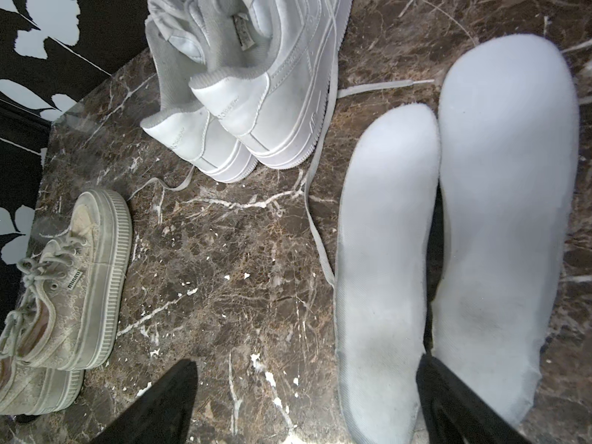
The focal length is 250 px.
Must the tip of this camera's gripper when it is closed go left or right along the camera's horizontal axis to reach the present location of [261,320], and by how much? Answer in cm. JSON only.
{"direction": "left", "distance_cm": 4.0}

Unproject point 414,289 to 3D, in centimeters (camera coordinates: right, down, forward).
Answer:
(8.7, 4.6, 17.9)

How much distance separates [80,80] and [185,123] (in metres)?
0.580

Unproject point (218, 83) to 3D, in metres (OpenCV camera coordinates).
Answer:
(-0.054, -0.091, 0.181)

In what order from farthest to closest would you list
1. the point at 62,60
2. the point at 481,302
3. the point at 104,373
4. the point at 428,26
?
1. the point at 62,60
2. the point at 104,373
3. the point at 428,26
4. the point at 481,302

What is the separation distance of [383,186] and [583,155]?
0.132 m

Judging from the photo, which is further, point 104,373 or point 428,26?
point 104,373

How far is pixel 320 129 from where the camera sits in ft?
0.865

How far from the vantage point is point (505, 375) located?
146 millimetres

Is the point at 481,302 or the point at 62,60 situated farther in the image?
the point at 62,60

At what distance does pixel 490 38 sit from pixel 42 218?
84.7 centimetres

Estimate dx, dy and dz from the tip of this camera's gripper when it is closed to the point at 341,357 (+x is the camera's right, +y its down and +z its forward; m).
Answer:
(0.033, 0.047, 0.100)

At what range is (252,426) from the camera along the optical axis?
239mm

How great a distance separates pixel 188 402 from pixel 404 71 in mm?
288

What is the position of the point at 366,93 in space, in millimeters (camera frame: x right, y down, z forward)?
(73, -122, 257)

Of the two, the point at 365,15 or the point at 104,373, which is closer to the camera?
the point at 365,15

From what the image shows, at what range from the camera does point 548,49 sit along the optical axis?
17.1cm

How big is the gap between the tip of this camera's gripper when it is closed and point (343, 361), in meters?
0.116

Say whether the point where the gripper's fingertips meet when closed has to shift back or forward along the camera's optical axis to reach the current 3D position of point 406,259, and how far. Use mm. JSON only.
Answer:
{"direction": "forward", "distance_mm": 93}

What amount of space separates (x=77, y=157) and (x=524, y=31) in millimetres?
761

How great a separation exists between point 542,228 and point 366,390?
6.10 inches

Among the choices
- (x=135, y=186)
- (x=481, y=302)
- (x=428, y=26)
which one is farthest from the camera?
(x=135, y=186)

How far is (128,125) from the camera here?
1.585 ft

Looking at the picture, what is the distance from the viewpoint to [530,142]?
0.521 feet

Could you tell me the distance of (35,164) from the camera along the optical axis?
0.684 metres

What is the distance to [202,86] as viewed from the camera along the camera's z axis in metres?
0.185

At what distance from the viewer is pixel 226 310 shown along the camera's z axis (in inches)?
11.20
